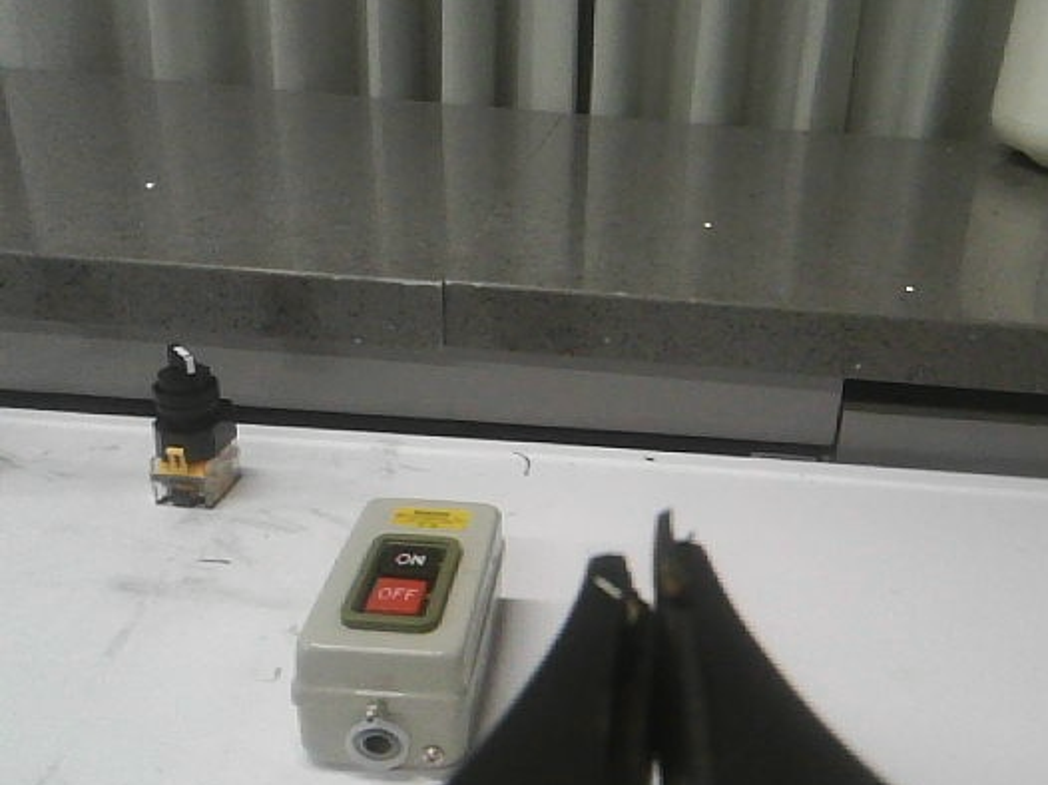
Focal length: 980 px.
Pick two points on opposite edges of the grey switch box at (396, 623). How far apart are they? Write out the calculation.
Real size ≈ 10.6 cm
Opposite edges: (378, 776), (412, 499)
Size in pixels = sqrt((412 - 378)^2 + (776 - 499)^2) = 279 px
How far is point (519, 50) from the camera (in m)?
1.11
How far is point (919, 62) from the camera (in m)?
1.09
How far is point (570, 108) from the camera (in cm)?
111.1
